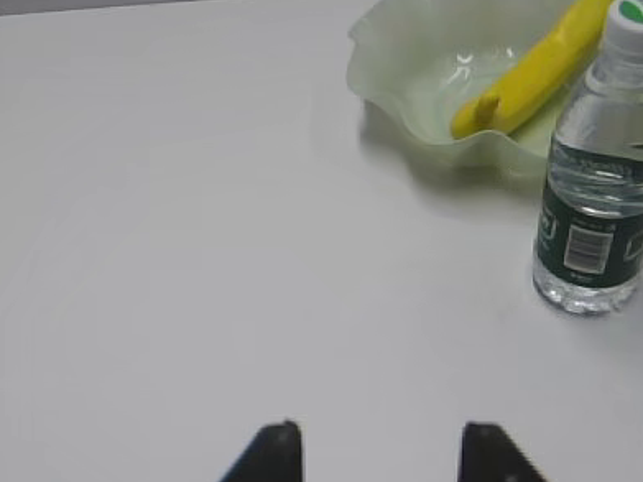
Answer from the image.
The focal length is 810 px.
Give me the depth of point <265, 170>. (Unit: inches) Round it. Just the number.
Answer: 22
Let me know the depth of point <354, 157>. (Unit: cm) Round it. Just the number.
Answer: 55
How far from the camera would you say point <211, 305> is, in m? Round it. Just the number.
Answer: 0.47
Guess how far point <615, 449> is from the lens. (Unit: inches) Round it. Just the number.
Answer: 15
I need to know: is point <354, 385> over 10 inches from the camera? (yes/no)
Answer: yes
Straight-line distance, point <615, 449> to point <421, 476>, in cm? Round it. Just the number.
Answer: 9
